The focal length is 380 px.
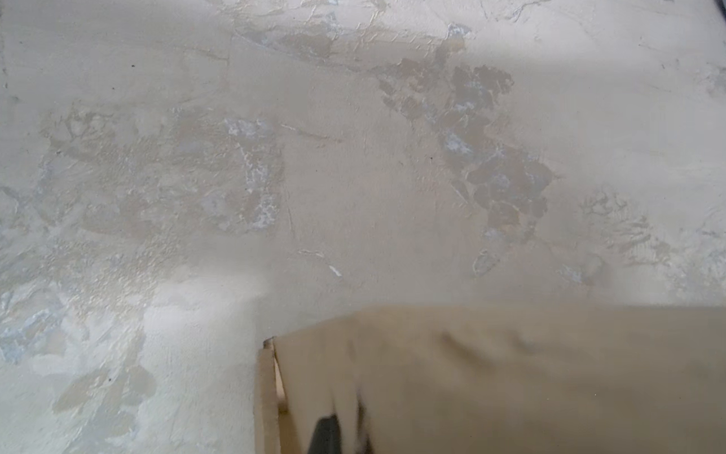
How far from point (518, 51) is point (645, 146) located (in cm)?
14.9

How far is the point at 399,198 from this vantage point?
280mm

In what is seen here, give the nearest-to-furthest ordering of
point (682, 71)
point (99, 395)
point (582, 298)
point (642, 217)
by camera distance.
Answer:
point (99, 395) → point (582, 298) → point (642, 217) → point (682, 71)

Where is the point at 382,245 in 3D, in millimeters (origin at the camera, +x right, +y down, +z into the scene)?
(12, 12, 268)

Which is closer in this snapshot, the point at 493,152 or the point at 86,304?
the point at 86,304

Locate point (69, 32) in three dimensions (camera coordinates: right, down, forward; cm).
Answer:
(-19.0, -11.8, 23.2)

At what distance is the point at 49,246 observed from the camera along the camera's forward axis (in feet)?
0.67

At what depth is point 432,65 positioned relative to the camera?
0.32m

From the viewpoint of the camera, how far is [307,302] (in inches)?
9.55

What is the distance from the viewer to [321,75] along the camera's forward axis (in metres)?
0.28

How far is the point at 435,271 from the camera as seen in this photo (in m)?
0.28

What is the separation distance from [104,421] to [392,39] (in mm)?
313

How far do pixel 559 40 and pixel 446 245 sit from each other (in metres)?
0.24

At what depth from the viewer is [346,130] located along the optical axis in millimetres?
279

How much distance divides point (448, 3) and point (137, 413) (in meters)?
0.37

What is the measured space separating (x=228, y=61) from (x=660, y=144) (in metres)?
0.40

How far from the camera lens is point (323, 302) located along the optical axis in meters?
0.25

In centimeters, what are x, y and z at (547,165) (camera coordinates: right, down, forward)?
(15.5, -4.9, 33.2)

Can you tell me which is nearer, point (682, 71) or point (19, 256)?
point (19, 256)

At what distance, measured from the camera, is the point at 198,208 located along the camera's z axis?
0.766 feet

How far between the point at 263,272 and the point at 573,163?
27.9 cm

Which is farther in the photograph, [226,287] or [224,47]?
[224,47]

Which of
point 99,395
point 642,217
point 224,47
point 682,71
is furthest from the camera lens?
point 682,71
